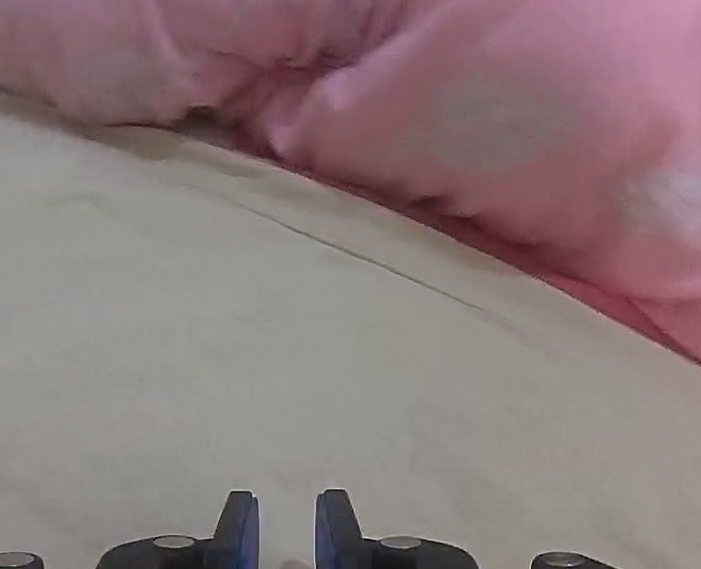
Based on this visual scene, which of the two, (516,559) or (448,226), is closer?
(516,559)

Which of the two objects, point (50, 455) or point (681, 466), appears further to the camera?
point (681, 466)

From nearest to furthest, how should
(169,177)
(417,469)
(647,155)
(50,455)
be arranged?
(50,455) < (417,469) < (647,155) < (169,177)

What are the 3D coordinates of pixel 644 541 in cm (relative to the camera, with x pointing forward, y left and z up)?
(21.2, -9.4, -7.9)

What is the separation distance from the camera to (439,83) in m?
0.286

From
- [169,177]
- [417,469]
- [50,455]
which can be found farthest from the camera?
[169,177]

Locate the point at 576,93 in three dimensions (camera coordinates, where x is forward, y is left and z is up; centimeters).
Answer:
(26.1, -8.4, 7.1)

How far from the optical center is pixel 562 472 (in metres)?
0.233

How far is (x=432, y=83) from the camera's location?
11.36 inches

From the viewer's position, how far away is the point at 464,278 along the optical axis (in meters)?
0.302

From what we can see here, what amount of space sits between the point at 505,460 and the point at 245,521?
142mm

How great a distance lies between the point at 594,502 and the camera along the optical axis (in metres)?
0.223

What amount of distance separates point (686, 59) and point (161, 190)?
0.223 metres

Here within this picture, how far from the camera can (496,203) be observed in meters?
0.304

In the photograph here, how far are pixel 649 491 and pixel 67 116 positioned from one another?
12.88 inches

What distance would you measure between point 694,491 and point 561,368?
69 millimetres

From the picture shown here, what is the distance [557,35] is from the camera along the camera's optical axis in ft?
0.843

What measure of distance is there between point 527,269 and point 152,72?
0.193m

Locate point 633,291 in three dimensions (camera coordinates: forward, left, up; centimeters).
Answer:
(29.5, -11.8, -0.2)

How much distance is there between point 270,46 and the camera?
1.077ft

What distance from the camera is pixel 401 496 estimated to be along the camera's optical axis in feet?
0.699

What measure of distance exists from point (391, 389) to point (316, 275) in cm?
6.2
